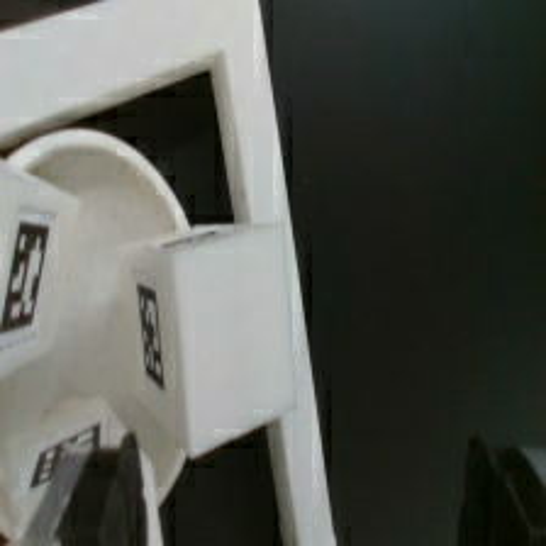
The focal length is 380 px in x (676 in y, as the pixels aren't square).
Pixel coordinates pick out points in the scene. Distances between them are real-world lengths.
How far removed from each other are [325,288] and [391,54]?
93 millimetres

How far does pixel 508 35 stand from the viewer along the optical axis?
28.0cm

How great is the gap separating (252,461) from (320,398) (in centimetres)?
4.7

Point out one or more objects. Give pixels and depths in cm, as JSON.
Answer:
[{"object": "seat", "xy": [98, 184], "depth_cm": 17.3}, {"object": "tagged leg", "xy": [225, 330], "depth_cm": 11.6}, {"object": "rail", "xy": [264, 196], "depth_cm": 18.5}]

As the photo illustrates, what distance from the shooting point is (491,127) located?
27.9 centimetres

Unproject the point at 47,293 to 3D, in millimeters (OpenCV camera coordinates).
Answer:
(-81, 5, 136)

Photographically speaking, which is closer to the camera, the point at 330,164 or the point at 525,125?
the point at 330,164

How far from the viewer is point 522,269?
299mm

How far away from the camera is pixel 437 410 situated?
27.3 cm

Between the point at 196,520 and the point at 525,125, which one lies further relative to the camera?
the point at 525,125

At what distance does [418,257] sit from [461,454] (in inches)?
3.72

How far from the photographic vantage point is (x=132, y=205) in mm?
179

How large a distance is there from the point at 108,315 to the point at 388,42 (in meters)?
0.185

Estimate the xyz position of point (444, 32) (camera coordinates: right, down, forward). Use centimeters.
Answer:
(11.2, -8.9, 25.8)

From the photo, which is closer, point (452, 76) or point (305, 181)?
point (305, 181)

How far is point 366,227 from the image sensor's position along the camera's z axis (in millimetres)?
243

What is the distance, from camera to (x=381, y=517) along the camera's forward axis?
25.9 centimetres

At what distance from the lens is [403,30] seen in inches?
9.67
